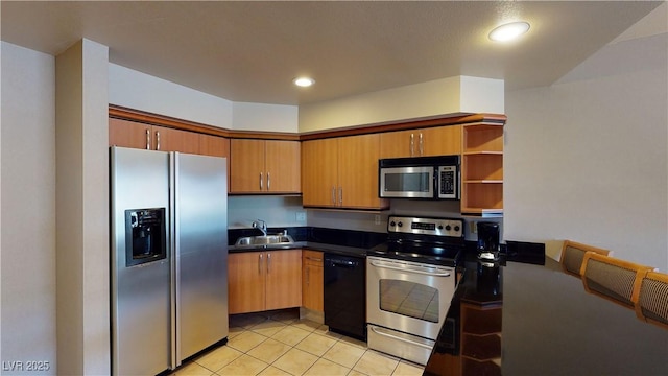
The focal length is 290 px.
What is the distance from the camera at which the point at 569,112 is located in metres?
2.56

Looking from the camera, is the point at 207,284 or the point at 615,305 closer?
the point at 615,305

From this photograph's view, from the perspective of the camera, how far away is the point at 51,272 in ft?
6.20

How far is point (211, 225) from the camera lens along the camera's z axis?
8.20 ft

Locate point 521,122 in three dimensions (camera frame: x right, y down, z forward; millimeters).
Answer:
(1777, -619, 2730)

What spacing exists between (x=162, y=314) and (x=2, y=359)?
83 centimetres

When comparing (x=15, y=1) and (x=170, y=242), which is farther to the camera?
(x=170, y=242)

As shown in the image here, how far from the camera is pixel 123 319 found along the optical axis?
1.92m

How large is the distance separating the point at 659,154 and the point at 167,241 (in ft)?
13.0

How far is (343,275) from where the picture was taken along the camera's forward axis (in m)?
2.82

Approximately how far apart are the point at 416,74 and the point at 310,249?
1.94m

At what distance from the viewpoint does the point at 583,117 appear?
2523 millimetres

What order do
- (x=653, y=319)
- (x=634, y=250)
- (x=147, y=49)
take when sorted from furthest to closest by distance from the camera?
(x=634, y=250), (x=147, y=49), (x=653, y=319)

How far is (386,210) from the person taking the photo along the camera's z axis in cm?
299

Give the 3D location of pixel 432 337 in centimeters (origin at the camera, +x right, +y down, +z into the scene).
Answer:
(80, 122, 235)

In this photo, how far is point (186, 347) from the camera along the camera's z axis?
91.3 inches

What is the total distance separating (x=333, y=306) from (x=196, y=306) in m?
1.26

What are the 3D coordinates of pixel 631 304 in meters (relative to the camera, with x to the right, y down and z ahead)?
(1.51, 0.59, 1.46)

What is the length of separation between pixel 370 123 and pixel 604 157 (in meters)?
2.03

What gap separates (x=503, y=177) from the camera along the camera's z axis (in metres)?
2.73

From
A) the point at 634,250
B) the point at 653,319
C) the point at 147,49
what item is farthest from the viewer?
the point at 634,250

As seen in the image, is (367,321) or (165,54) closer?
(165,54)

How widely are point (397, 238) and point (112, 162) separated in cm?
248
